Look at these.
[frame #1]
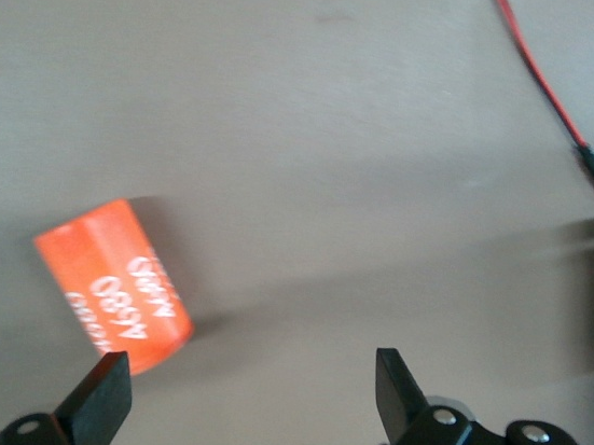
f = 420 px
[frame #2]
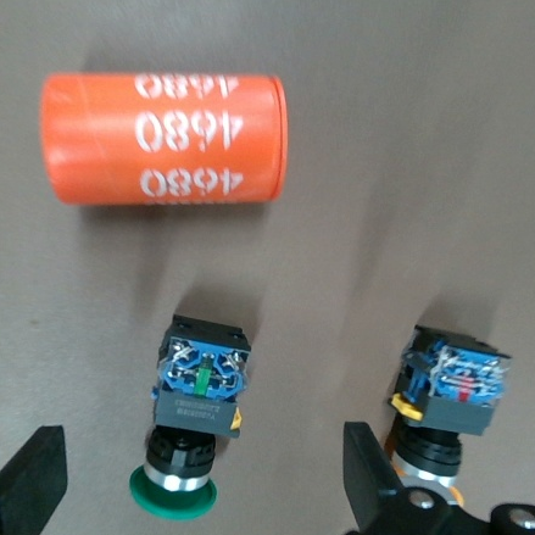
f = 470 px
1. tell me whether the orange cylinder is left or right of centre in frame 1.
left
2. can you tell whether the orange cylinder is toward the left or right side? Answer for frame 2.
left
